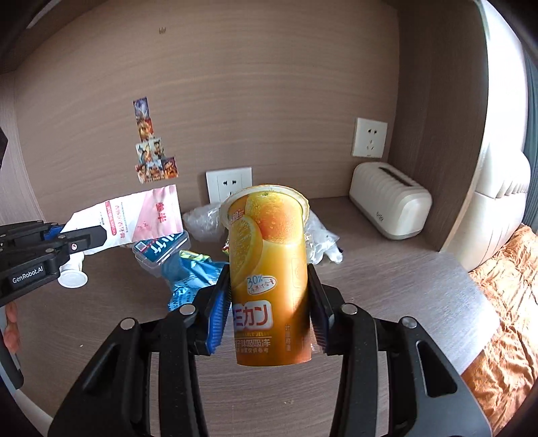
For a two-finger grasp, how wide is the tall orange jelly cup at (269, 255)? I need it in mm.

38 mm

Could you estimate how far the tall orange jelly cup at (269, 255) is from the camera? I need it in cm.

9.4 cm

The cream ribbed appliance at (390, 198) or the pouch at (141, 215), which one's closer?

the pouch

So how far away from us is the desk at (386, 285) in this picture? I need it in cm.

25.3 cm

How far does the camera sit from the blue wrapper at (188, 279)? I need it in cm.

20.2 cm

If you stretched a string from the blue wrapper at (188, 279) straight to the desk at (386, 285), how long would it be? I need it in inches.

10.3 in

